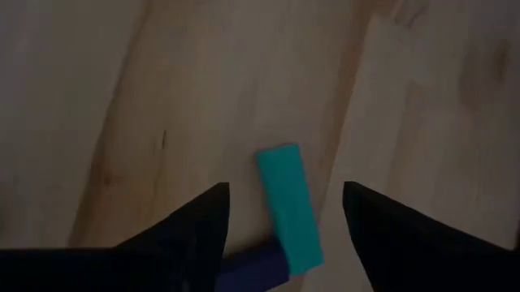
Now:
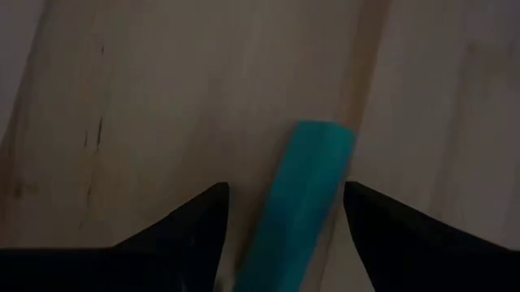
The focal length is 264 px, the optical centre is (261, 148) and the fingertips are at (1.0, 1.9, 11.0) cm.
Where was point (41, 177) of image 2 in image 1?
[124, 170]
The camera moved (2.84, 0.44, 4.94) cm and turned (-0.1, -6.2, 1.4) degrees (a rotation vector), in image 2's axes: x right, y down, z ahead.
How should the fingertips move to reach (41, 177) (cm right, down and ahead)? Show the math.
Same point in image 1: (124, 170)
Lens distortion: small
Corrected for the turn = (124, 170) rotated by (0.1, 6.2, -1.4) degrees = (159, 171)
Disparity in x = 159 - 41 = 118 px
Pixels from centre = 159 - 261 = -102 px
Depth = (focal length × move right - pixels from centre × move ahead) / disparity = (264 × 2.84 - (-102) × 4.94) / 118 = (749.76 - (-503.88)) / 118 = 1253.64 / 118 = 10.6 cm
Right of the camera ≈ -9.0 cm
Down from the camera ≈ 1.2 cm
From the fingertips = (right, down, depth) - fingertips = (-9.0, 1.2, 10.6) - (1.0, 1.9, 11.0) = (-10.0, -0.7, -0.4) cm
Between the fingers? no
